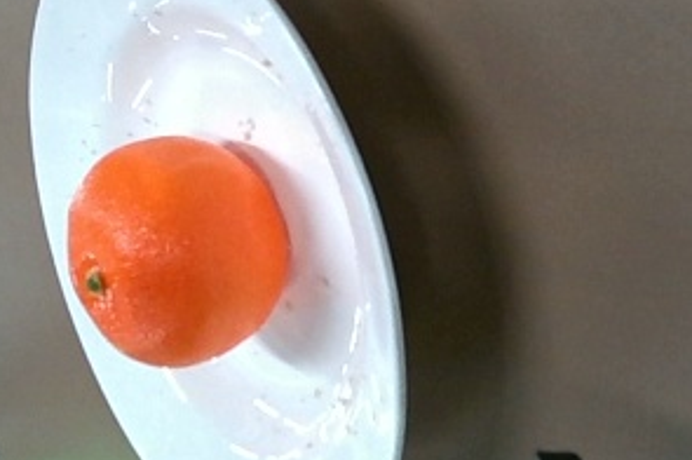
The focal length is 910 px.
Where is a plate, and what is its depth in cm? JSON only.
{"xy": [270, 442], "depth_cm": 31.9}
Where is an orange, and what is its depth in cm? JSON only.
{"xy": [177, 235], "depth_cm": 26.8}
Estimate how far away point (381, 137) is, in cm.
26.3
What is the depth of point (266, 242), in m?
0.288
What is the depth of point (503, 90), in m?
0.223
